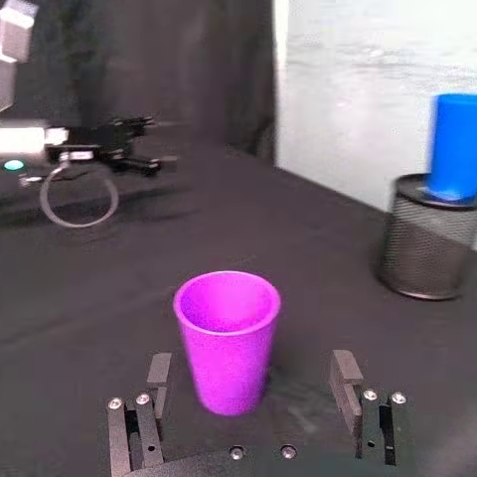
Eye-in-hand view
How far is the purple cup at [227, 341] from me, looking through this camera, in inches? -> 8.3 in
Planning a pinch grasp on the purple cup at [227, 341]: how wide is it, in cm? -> 5.6 cm
